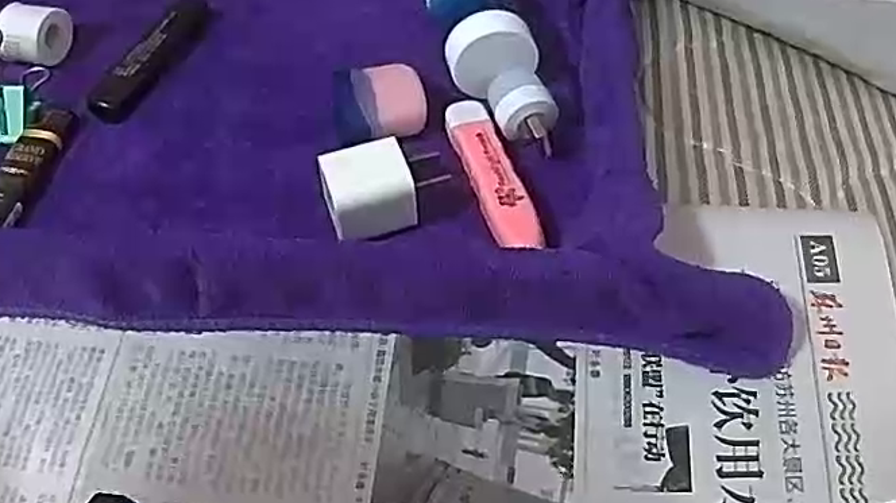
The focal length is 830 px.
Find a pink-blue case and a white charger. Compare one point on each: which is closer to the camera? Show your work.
Pink-blue case: pixel (379, 99), depth ≈ 31.0 cm
White charger: pixel (367, 188), depth ≈ 27.5 cm
Depths: 27.5 < 31.0
Answer: white charger
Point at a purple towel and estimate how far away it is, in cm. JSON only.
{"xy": [248, 269], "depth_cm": 25.2}
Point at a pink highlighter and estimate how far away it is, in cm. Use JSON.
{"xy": [495, 192], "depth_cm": 29.1}
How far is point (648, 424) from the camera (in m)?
0.26
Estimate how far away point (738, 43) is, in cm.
37.4
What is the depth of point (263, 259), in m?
0.25
